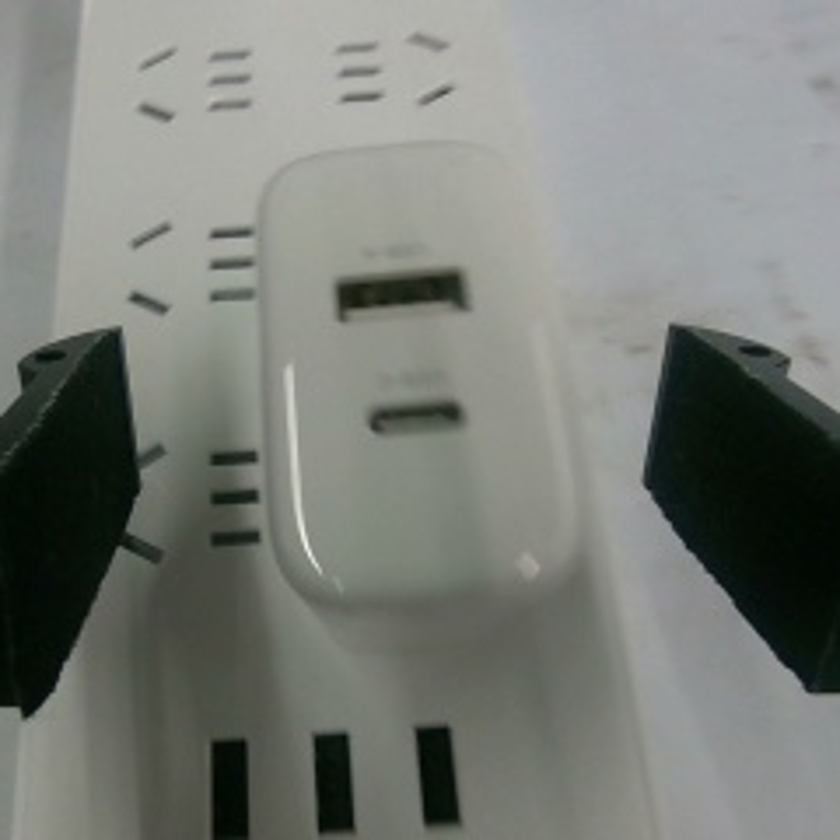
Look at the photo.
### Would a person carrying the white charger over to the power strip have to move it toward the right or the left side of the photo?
Left.

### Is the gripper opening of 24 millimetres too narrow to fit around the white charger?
Yes.

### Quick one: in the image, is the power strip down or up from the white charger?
Down.

